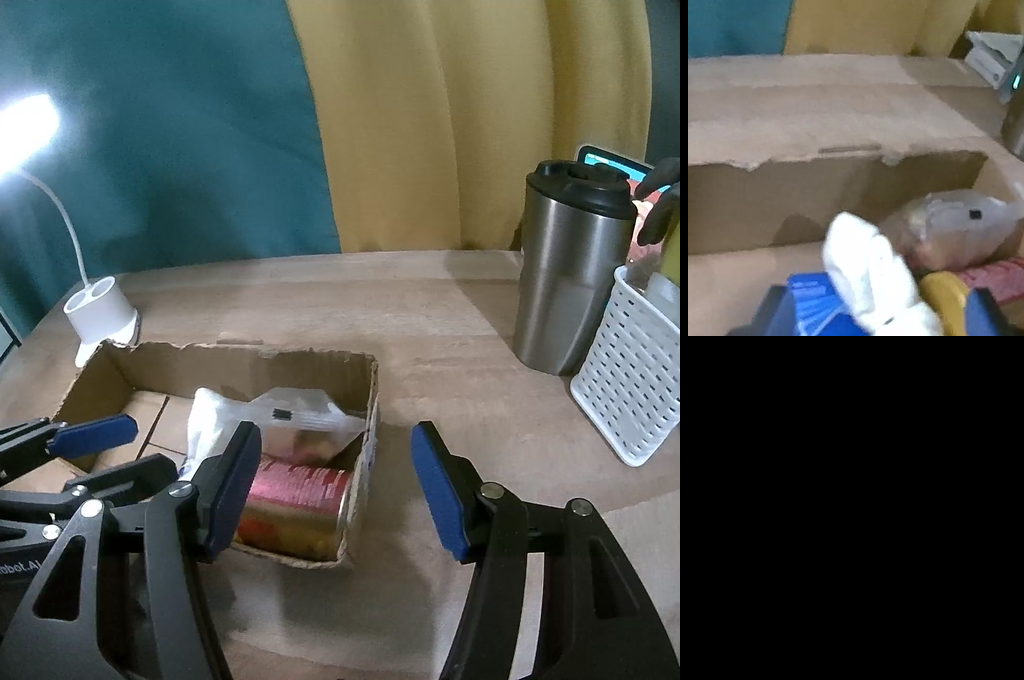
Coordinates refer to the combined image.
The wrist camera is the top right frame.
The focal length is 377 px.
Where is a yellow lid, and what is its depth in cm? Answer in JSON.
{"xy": [948, 306], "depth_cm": 17.0}
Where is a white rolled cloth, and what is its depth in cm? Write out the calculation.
Pixel: (885, 296)
Endpoints: (854, 319), (917, 286)
Span in pixels = sqrt((917 - 854)**2 + (319 - 286)**2) = 71 px
True span ~ 3.2 cm
Distance from the camera = focal length * true span / span in pixels = 377 * 3.2 / 71 = 17.0 cm
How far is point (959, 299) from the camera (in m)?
0.165
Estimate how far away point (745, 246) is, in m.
0.211
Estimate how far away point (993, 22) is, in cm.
51.6
